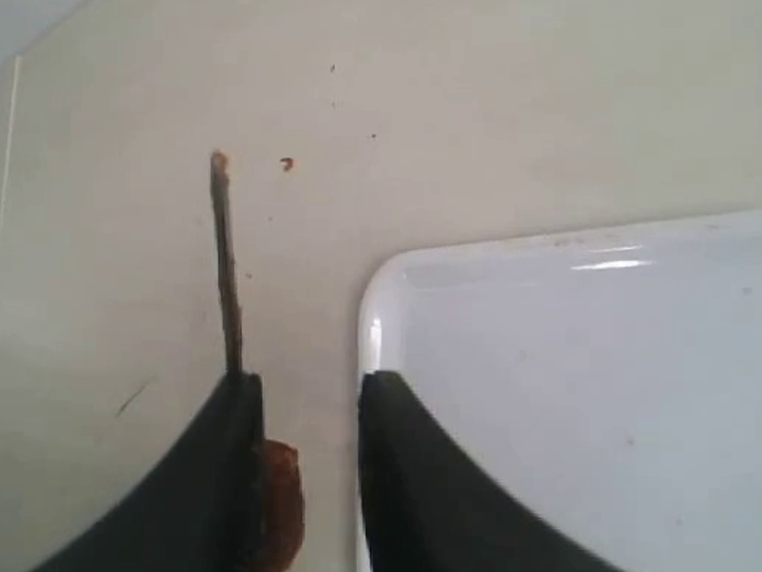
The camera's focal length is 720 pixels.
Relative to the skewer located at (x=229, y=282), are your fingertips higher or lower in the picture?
Lower
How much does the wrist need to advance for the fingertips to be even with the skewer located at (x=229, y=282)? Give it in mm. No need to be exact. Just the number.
294
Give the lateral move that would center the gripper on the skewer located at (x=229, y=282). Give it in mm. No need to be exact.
left by 43
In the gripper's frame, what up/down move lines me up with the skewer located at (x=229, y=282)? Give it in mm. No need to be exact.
down by 111
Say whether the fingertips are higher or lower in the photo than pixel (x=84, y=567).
Higher
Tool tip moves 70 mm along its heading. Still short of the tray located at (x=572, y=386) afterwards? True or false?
True
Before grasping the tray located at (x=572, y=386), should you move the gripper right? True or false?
True
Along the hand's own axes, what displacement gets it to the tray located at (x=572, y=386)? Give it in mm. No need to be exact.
right by 92, down by 67, forward by 114
